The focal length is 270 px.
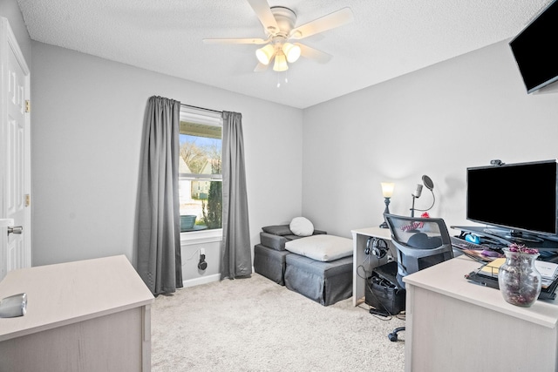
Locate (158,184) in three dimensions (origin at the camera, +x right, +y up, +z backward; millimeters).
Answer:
(-1324, 19, -2982)

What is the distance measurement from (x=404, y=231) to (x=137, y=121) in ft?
9.42

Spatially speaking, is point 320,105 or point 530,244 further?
point 320,105

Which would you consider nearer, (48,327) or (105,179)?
(48,327)

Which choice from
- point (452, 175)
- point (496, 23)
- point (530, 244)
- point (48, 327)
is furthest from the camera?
point (452, 175)

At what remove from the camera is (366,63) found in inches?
109

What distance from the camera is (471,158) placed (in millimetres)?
2564

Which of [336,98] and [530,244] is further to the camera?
[336,98]

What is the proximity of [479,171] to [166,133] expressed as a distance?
3016mm

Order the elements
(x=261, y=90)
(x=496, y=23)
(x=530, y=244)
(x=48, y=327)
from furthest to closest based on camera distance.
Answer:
(x=261, y=90) > (x=496, y=23) > (x=530, y=244) > (x=48, y=327)

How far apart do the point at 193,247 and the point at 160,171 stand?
1041mm

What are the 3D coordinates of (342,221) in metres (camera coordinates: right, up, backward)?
(0.88, -0.50, -3.80)

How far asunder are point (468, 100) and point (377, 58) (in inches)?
36.9

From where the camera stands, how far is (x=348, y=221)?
372cm

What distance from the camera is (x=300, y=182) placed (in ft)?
14.6

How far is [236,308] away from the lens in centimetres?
274

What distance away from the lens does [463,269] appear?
1576 mm

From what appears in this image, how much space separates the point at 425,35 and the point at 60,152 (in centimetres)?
340

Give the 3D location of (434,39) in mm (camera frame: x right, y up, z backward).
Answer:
(1327, 1249, -2320)

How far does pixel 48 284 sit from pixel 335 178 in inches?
129

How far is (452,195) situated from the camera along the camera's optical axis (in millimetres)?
2691

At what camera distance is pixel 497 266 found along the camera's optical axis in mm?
1407

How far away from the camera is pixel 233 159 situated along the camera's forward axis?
3.58 meters
